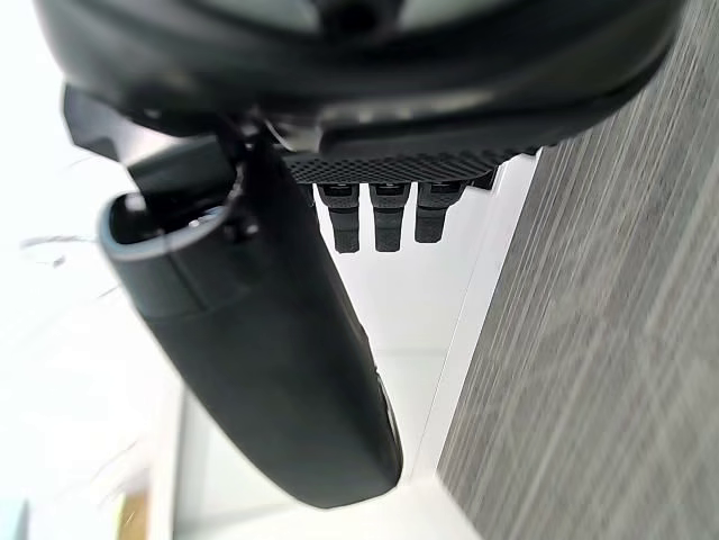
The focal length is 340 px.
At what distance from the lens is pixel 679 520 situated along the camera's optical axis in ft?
1.796

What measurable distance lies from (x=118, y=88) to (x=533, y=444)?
3.231ft

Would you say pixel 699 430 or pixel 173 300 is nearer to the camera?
pixel 173 300

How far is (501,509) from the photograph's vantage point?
88.0 cm

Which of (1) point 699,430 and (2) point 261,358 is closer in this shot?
(2) point 261,358

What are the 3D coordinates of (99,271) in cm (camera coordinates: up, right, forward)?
(1.7, -77.3, 98.5)

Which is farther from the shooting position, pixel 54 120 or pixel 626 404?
pixel 54 120

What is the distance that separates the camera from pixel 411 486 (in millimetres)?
953

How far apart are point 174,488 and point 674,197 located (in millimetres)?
1100

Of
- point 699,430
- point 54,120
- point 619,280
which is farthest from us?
point 54,120

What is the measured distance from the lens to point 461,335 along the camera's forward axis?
3.015 ft

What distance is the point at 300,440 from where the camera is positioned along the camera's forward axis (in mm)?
61

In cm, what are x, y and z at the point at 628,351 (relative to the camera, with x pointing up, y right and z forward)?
(-14.2, 50.5, 64.2)

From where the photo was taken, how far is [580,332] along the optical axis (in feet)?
2.379

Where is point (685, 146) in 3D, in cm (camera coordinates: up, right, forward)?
(22.7, 55.8, 57.3)

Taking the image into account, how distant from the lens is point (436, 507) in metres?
0.902

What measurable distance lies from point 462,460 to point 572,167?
2.798ft

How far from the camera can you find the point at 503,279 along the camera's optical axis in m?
0.908

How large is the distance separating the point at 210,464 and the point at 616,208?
3.243ft

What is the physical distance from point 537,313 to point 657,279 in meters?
0.251

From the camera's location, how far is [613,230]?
67.4 cm

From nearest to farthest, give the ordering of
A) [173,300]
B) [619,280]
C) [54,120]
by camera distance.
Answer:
[173,300] → [619,280] → [54,120]

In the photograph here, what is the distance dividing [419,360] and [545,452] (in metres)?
0.350
